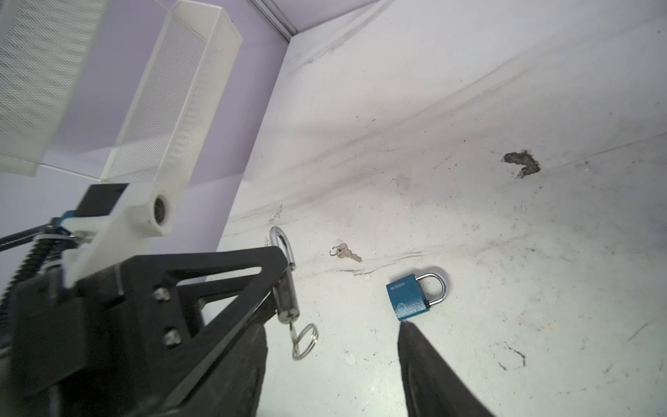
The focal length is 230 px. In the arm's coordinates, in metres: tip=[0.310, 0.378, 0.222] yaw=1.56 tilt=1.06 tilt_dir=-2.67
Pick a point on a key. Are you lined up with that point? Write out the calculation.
Key: pixel (344, 252)
Where the gripper would land if it went straight down: (452, 320)
Error right in the picture ~ -0.126 m
Error up in the picture ~ 0.081 m
Picture right, in the arm's axes = (cos(yaw), sin(yaw)) = (cos(1.56), sin(1.56)) = (0.011, 1.000)
Picture up, in the arm's axes = (-sin(yaw), cos(yaw)) = (-1.000, 0.011)
Move = error right * picture right + error up * picture up = -0.126 * (0.011, 1.000) + 0.081 * (-1.000, 0.011) = (-0.082, -0.125) m
Target = tip + move = (0.310, 0.378) + (-0.082, -0.125) = (0.228, 0.253) m
Distance to move = sqrt((-0.082)**2 + (-0.125)**2) = 0.149 m
Lined up (within 0.02 m)? 0.149 >= 0.02, so no
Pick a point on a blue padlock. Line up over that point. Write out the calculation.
Blue padlock: pixel (411, 303)
Where the gripper would land if it went straight down: (452, 320)
Error right in the picture ~ -0.034 m
Error up in the picture ~ 0.016 m
Picture right, in the arm's axes = (cos(yaw), sin(yaw)) = (cos(1.56), sin(1.56)) = (0.011, 1.000)
Picture up, in the arm's axes = (-sin(yaw), cos(yaw)) = (-1.000, 0.011)
Move = error right * picture right + error up * picture up = -0.034 * (0.011, 1.000) + 0.016 * (-1.000, 0.011) = (-0.016, -0.034) m
Target = tip + move = (0.310, 0.378) + (-0.016, -0.034) = (0.294, 0.344) m
Distance to move = sqrt((-0.016)**2 + (-0.034)**2) = 0.038 m
Lined up before the move (within 0.02 m)? 0.038 >= 0.02, so no
